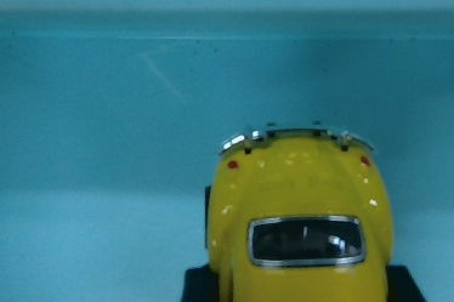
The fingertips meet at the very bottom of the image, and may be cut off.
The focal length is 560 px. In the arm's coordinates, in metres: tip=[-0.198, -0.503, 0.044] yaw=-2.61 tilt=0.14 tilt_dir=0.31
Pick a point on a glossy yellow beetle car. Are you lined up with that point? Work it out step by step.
Glossy yellow beetle car: pixel (299, 222)
Spot straight below the gripper: (296, 298)
Offset right in the image ≈ 0.002 m
Offset up in the image ≈ 0.028 m
Image right, in the arm's axes = (cos(yaw), sin(yaw)) = (cos(-2.61), sin(-2.61)) = (-0.862, -0.507)
Image up, in the arm's axes = (-sin(yaw), cos(yaw)) = (0.507, -0.862)
Move = offset right × image right + offset up × image up = 0.002 × (-0.862, -0.507) + 0.028 × (0.507, -0.862) = (0.012, -0.025) m
Goal = tip + move = (-0.198, -0.503) + (0.012, -0.025) = (-0.186, -0.528) m
Distance to move = √(0.012² + (-0.025)²) = 0.028 m
Lined up (within 0.02 m)? 0.028 ≥ 0.02, so no
